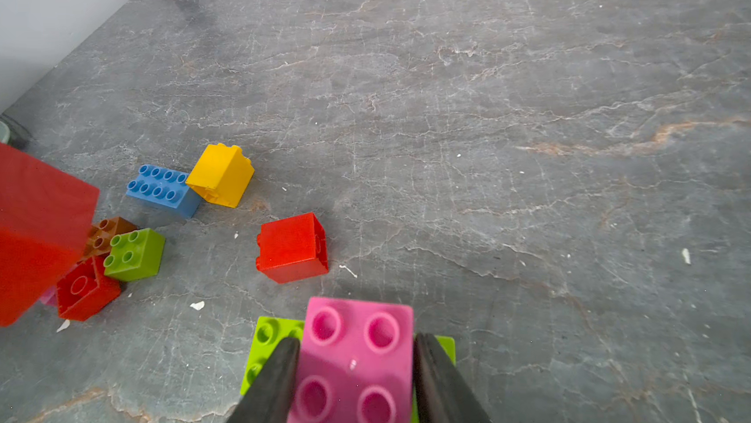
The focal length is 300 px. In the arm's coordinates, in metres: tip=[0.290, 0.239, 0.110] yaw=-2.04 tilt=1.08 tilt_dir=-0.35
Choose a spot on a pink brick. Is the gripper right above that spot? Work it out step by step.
Pink brick: pixel (352, 405)
Where the gripper would land: (358, 349)
Offset right in the picture ≈ 0.001 m
Offset up in the picture ≈ -0.014 m
Picture right, in the arm's axes = (cos(yaw), sin(yaw)) = (cos(-2.04), sin(-2.04)) = (-0.452, -0.892)
Picture up, in the arm's axes = (-sin(yaw), cos(yaw)) = (0.892, -0.452)
Move = offset right × picture right + offset up × picture up = 0.001 × (-0.452, -0.892) + (-0.014) × (0.892, -0.452) = (-0.013, 0.005) m
Target = tip + move = (0.290, 0.239) + (-0.013, 0.005) = (0.277, 0.244) m
Length of the move = √((-0.013)² + 0.005²) = 0.014 m
Lined up (within 0.02 m)? 0.014 < 0.02, so yes
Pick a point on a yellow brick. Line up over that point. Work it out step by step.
Yellow brick: pixel (222, 172)
Where the gripper would land: (358, 349)
Offset right in the picture ≈ -0.127 m
Offset up in the picture ≈ 0.129 m
Picture right, in the arm's axes = (cos(yaw), sin(yaw)) = (cos(-2.04), sin(-2.04)) = (-0.452, -0.892)
Picture up, in the arm's axes = (-sin(yaw), cos(yaw)) = (0.892, -0.452)
Move = offset right × picture right + offset up × picture up = -0.127 × (-0.452, -0.892) + 0.129 × (0.892, -0.452) = (0.172, 0.055) m
Target = tip + move = (0.290, 0.239) + (0.172, 0.055) = (0.462, 0.294) m
Length of the move = √(0.172² + 0.055²) = 0.181 m
Lined up before moving (within 0.02 m)? 0.181 ≥ 0.02, so no
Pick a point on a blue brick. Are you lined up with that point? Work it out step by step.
Blue brick: pixel (158, 187)
Where the gripper would land: (358, 349)
Offset right in the picture ≈ -0.194 m
Offset up in the picture ≈ 0.128 m
Picture right, in the arm's axes = (cos(yaw), sin(yaw)) = (cos(-2.04), sin(-2.04)) = (-0.452, -0.892)
Picture up, in the arm's axes = (-sin(yaw), cos(yaw)) = (0.892, -0.452)
Move = offset right × picture right + offset up × picture up = -0.194 × (-0.452, -0.892) + 0.128 × (0.892, -0.452) = (0.202, 0.115) m
Target = tip + move = (0.290, 0.239) + (0.202, 0.115) = (0.492, 0.354) m
Length of the move = √(0.202² + 0.115²) = 0.232 m
Lined up (within 0.02 m)? 0.232 ≥ 0.02, so no
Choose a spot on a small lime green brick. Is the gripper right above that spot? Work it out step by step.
Small lime green brick: pixel (132, 262)
Where the gripper would land: (358, 349)
Offset right in the picture ≈ -0.194 m
Offset up in the picture ≈ 0.066 m
Picture right, in the arm's axes = (cos(yaw), sin(yaw)) = (cos(-2.04), sin(-2.04)) = (-0.452, -0.892)
Picture up, in the arm's axes = (-sin(yaw), cos(yaw)) = (0.892, -0.452)
Move = offset right × picture right + offset up × picture up = -0.194 × (-0.452, -0.892) + 0.066 × (0.892, -0.452) = (0.147, 0.143) m
Target = tip + move = (0.290, 0.239) + (0.147, 0.143) = (0.437, 0.382) m
Length of the move = √(0.147² + 0.143²) = 0.205 m
Lined up (within 0.02 m)? 0.205 ≥ 0.02, so no
